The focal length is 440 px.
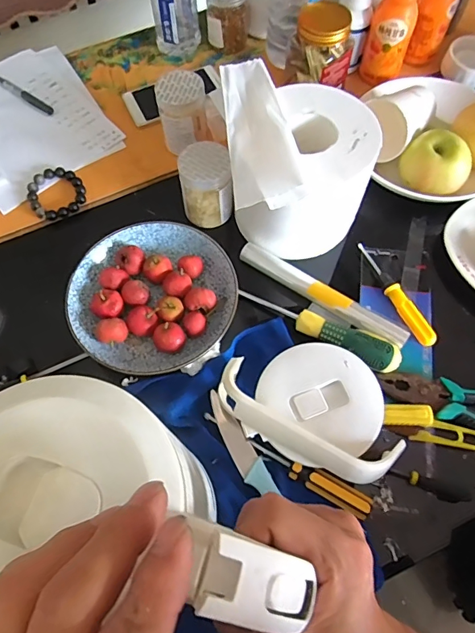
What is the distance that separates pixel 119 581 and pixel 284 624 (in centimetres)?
8.3

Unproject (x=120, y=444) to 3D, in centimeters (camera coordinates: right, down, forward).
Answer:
(-5.7, 6.3, 21.5)

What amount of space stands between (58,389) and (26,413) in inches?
0.74

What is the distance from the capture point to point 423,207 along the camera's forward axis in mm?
538

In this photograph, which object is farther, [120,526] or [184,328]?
[184,328]

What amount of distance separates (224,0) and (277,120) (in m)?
0.301

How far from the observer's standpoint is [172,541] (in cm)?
15.6

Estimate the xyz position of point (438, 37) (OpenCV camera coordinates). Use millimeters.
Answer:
(264, -367, 599)

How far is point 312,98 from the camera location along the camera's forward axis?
1.490ft

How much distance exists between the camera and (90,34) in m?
1.093

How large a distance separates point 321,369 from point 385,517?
0.143 metres

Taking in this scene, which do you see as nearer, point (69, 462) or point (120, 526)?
point (120, 526)

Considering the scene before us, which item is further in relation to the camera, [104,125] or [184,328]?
[104,125]

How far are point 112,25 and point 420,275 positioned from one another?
3.382ft

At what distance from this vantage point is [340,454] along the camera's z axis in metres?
0.380

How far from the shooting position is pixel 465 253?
20.01 inches

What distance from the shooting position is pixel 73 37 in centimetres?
108.4

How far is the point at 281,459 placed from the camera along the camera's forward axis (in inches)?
16.31

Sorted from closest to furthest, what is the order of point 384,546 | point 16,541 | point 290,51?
point 16,541, point 384,546, point 290,51

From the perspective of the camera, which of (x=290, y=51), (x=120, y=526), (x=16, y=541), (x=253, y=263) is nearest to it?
(x=120, y=526)

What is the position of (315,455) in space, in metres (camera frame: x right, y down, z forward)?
(0.068, 0.123, 0.392)

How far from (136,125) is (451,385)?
49.6 cm

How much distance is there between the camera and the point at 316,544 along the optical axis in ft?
0.727
